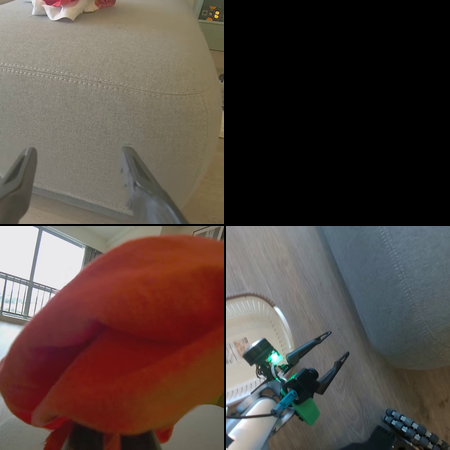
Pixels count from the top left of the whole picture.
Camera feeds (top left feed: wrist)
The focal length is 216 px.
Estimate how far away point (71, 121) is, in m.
0.30
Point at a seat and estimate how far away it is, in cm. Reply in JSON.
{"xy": [68, 86], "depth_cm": 28.5}
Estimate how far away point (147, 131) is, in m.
0.27
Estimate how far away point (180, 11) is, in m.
0.49
